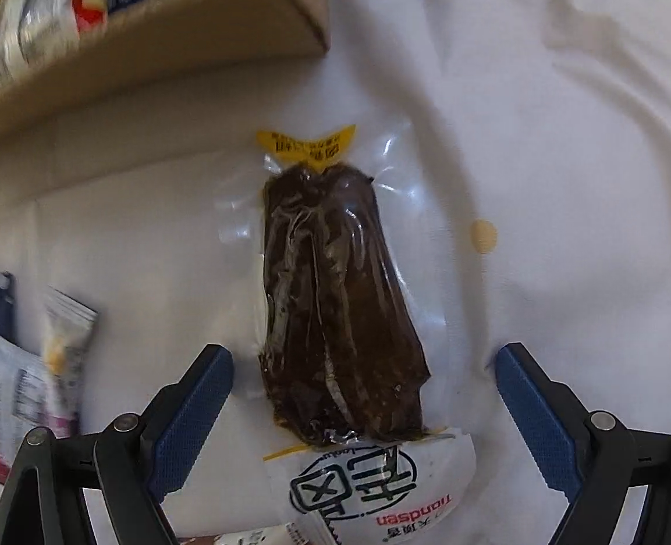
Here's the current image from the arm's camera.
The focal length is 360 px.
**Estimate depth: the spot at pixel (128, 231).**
Roughly 12cm.

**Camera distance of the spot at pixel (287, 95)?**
The spot at pixel (287, 95) sits about 11cm away.

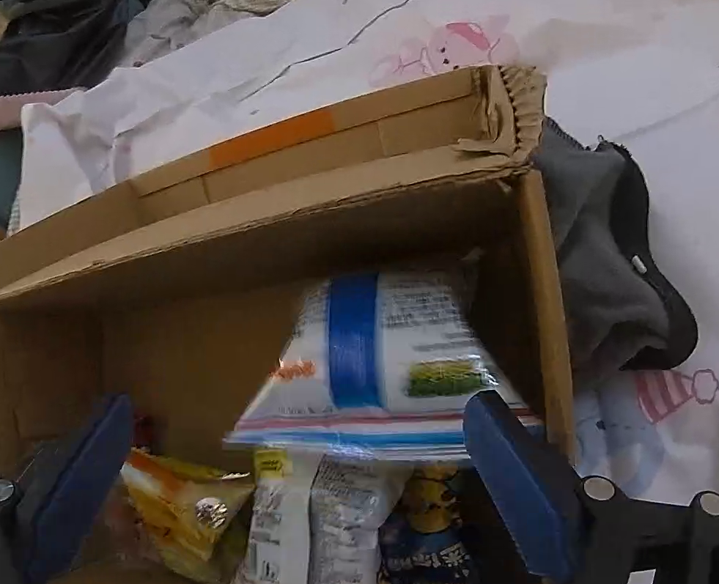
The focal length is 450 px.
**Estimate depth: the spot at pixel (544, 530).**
Roughly 7cm.

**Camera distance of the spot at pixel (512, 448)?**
The spot at pixel (512, 448) sits about 9cm away.

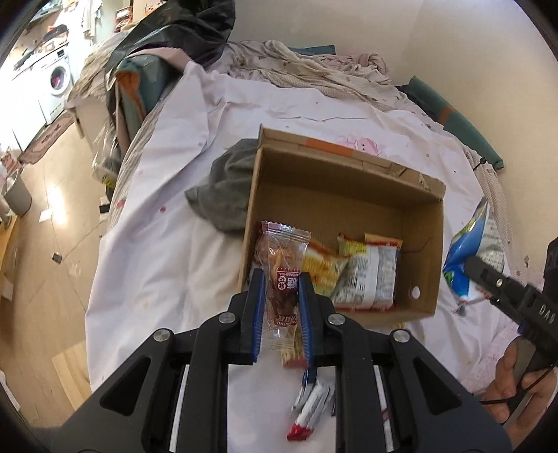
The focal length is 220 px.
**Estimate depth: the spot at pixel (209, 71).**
Roughly 54cm.

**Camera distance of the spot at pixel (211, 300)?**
The spot at pixel (211, 300) sits about 27cm away.

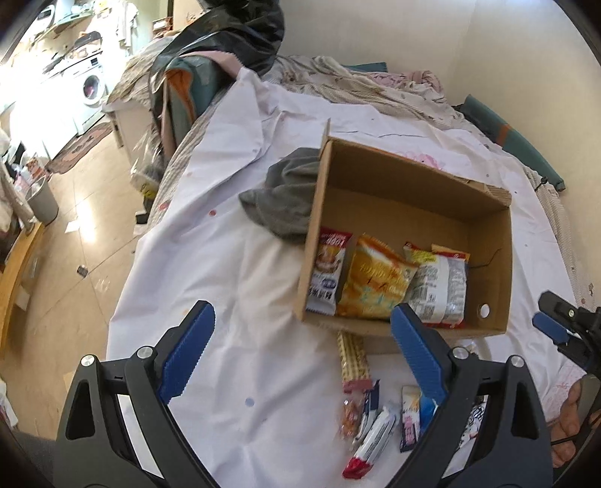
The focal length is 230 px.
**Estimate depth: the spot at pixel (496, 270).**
Roughly 25cm.

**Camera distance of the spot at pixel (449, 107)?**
The spot at pixel (449, 107) sits about 93cm away.

